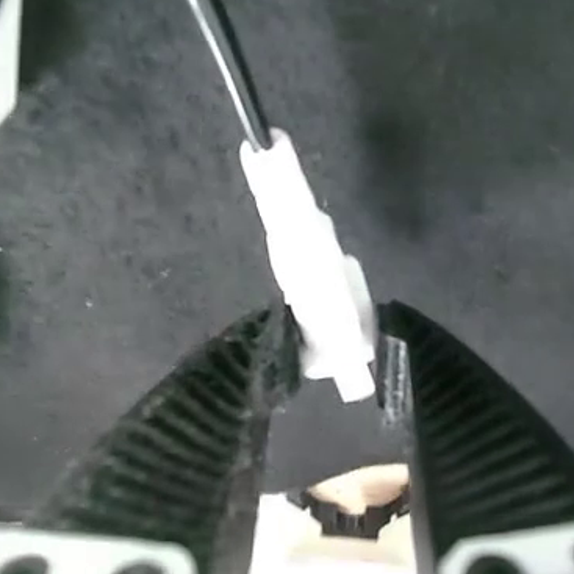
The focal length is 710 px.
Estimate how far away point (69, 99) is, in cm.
12.7
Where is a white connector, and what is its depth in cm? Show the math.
Location: (324, 283)
Edges: (274, 130), (357, 399)
Size in pixels = √((357 - 274)² + (399 - 130)²) = 282 px
Real size ≈ 5.1 cm
Distance = focal length × real size / size in pixels = 710 × 5.1 / 282 = 12.8 cm
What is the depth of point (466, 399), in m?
0.103
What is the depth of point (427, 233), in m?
0.146
